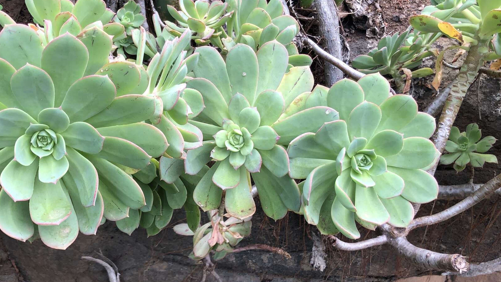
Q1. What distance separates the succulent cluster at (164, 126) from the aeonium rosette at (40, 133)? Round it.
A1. 13 cm.

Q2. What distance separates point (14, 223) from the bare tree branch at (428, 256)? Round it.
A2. 51 cm.

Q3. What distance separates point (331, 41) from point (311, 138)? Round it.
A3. 40 cm.

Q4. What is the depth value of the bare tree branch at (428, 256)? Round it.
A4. 62 cm.

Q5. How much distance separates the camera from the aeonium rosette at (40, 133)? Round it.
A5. 49 cm.

